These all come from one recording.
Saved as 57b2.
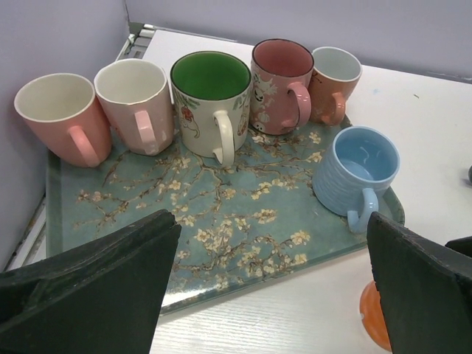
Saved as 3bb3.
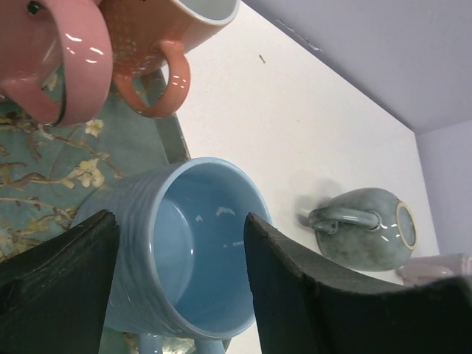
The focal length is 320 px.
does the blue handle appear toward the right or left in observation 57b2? Right.
